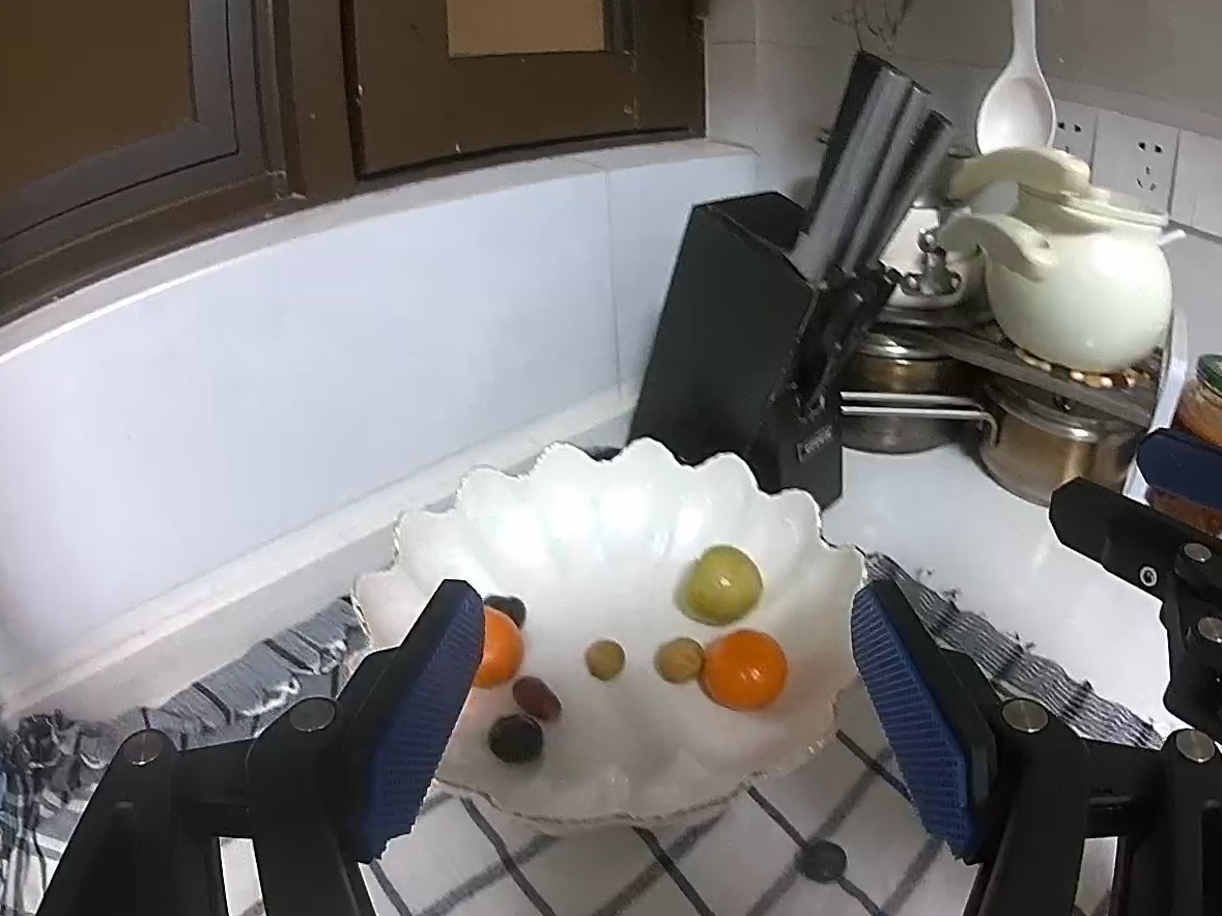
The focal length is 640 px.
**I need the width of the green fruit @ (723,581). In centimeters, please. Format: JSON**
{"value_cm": 4.3}

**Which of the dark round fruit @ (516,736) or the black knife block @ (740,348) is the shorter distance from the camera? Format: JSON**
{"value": "dark round fruit"}

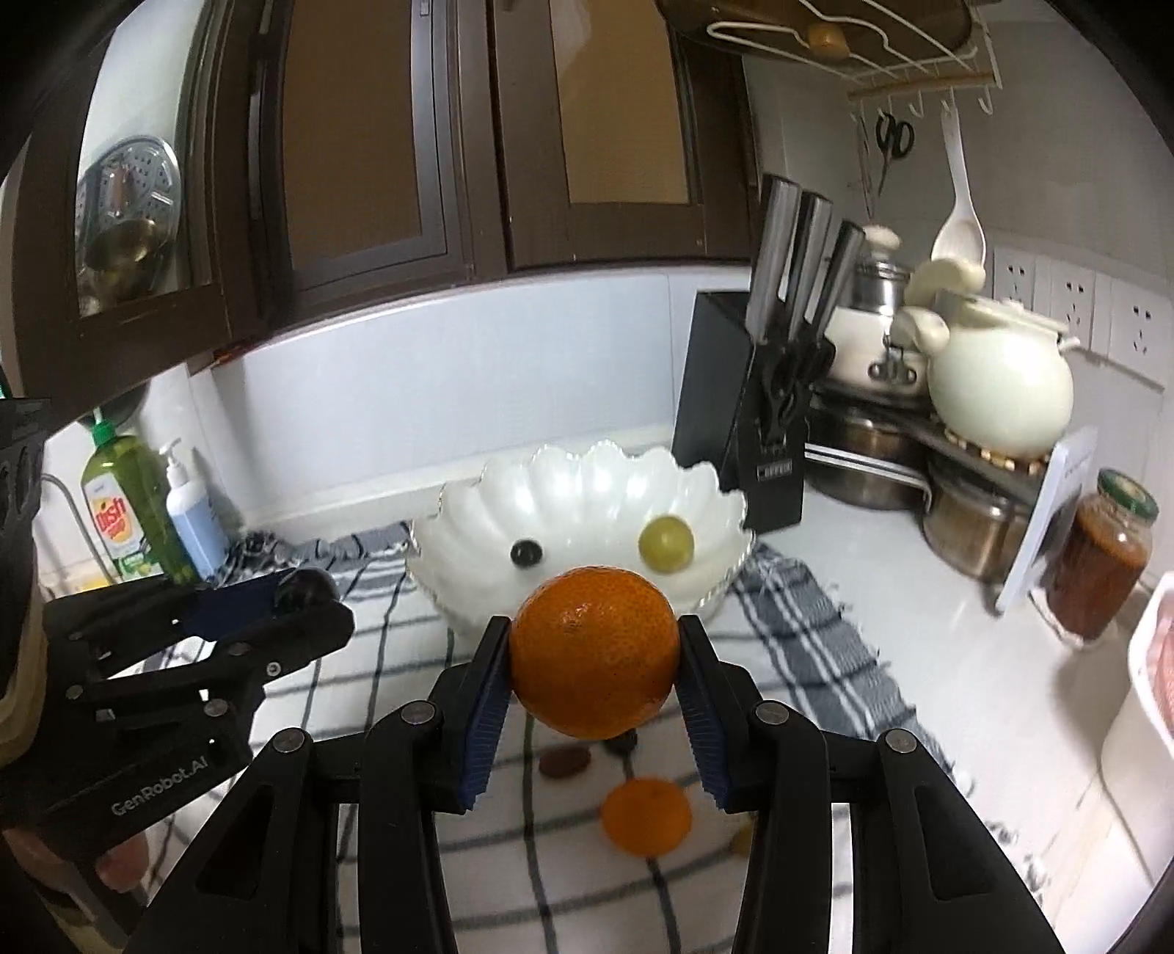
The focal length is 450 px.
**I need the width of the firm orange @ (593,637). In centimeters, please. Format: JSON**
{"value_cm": 4.0}

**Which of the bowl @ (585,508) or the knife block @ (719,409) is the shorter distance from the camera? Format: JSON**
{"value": "knife block"}

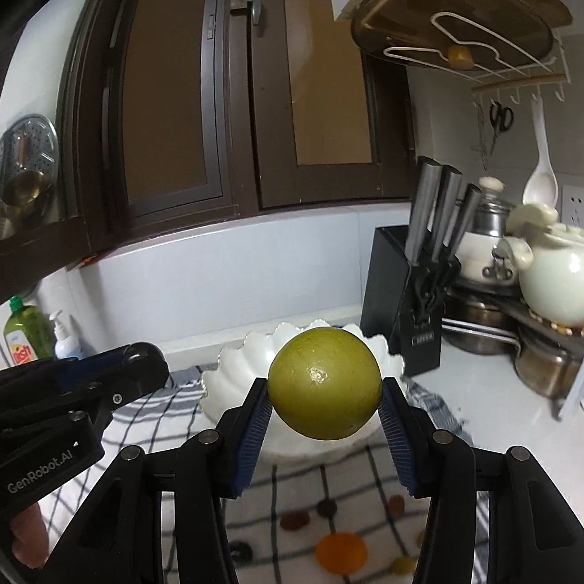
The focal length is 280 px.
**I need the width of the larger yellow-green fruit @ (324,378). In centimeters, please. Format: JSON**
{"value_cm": 4.5}

